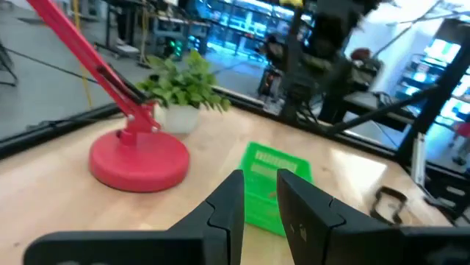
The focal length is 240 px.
1. Determine how far the end effector tips are from the green bin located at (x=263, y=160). (in millimeters) Digits only.
322
2. How far must I push the gripper forward so the fingertips line up with the green plant (millimeters)? Digits only.
333
3. Which way, and how far, should the hand shift sideways to be centered on the green plant (millimeters)? Digits only. Positive means right.
-118
